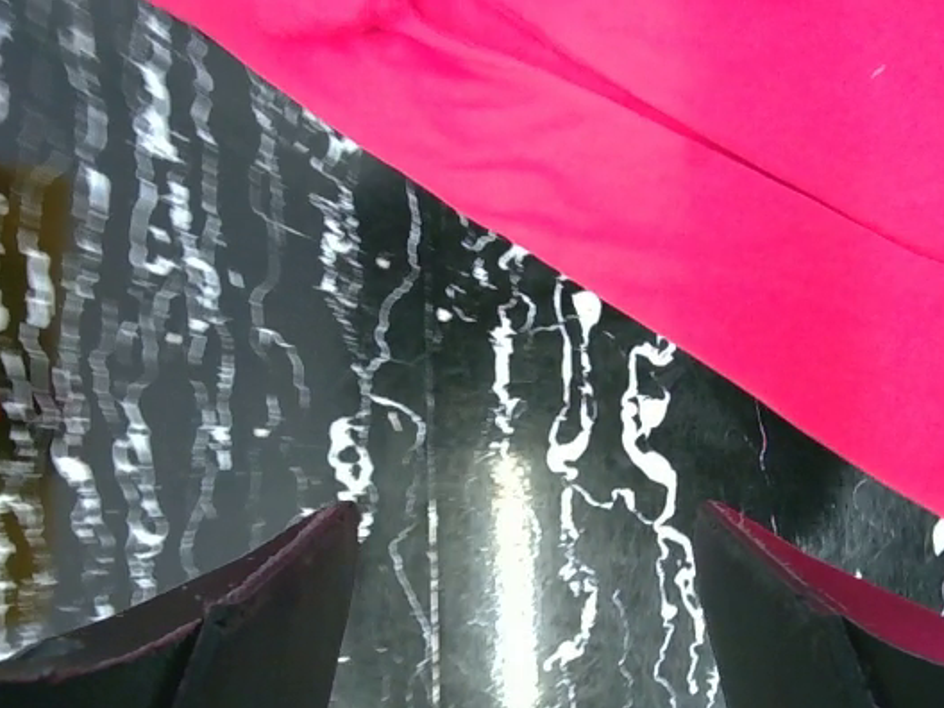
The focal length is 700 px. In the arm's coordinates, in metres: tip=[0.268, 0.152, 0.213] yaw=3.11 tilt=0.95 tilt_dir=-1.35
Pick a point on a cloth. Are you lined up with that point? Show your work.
Cloth: at (832, 188)
Spot straight below the gripper: (669, 483)
Gap right in the image ≈ 0.076 m
Gap up in the image ≈ 0.133 m
Image right, in the arm's axes = (cos(yaw), sin(yaw)) = (cos(3.11), sin(3.11)) = (-1.000, 0.032)
Image up, in the arm's axes = (-sin(yaw), cos(yaw)) = (-0.032, -1.000)
Move = gap right × image right + gap up × image up = 0.076 × (-1.000, 0.032) + 0.133 × (-0.032, -1.000) = (-0.080, -0.131) m
New position = tip + move = (0.268, 0.152) + (-0.080, -0.131) = (0.188, 0.021) m
Distance to move = √((-0.080)² + (-0.131)²) = 0.153 m
Lined up (within 0.02 m)? 0.153 ≥ 0.02, so no
